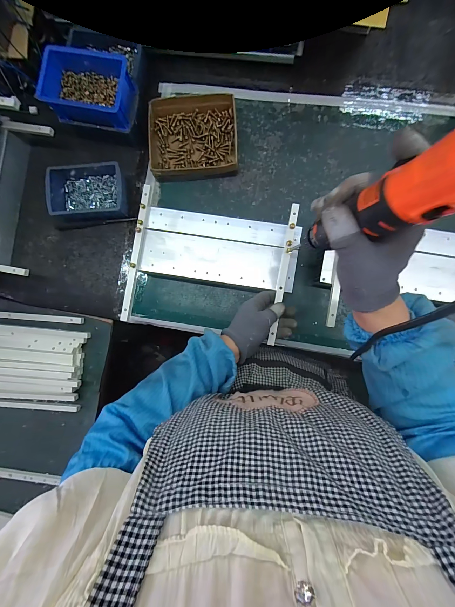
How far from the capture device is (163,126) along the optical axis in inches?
20.33

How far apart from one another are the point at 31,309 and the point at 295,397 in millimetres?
558

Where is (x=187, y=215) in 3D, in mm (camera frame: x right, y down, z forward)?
(-74, -163, 462)

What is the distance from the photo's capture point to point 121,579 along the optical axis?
0.138m

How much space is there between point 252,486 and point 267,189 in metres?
0.496

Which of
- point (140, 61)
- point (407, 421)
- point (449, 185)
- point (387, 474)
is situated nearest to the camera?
point (449, 185)

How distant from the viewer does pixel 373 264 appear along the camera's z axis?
222mm

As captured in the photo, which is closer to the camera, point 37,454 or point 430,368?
point 430,368

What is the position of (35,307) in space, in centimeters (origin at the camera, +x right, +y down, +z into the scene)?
(-40.8, 0.9, 53.2)

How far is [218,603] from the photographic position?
0.130m

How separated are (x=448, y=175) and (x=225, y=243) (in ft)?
1.155

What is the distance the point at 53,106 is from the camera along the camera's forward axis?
0.463m

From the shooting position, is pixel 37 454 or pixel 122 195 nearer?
pixel 122 195

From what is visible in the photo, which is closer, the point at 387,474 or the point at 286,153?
the point at 387,474

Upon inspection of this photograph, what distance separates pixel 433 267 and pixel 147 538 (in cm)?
54.8

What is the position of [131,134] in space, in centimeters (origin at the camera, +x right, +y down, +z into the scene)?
(-19.0, -33.5, 49.6)

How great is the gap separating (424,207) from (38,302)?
64.8 centimetres

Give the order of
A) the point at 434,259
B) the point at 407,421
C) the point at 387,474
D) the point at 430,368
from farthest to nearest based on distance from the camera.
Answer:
the point at 434,259 → the point at 407,421 → the point at 430,368 → the point at 387,474

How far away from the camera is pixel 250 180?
0.513m

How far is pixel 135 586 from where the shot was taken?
0.136 m

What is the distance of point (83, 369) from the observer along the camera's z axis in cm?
52.3

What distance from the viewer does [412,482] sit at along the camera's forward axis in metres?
0.184

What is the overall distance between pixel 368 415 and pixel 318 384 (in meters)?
0.133
